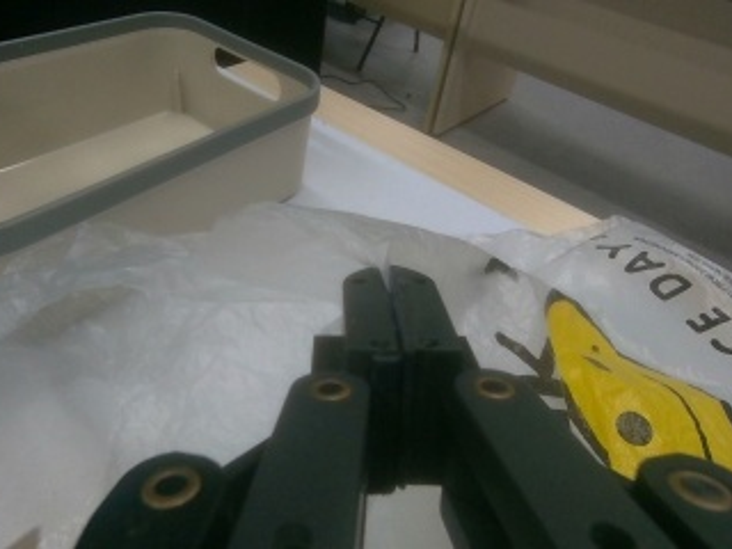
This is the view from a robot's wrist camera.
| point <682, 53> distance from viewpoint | 131.5 cm |
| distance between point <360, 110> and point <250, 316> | 34.3 cm |
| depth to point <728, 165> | 210.9 cm |
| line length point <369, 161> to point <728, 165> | 224.7 cm |
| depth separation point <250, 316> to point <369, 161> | 15.4 cm |
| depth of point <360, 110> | 56.6 cm |
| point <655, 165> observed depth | 202.1 cm |
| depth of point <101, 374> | 26.6 cm |
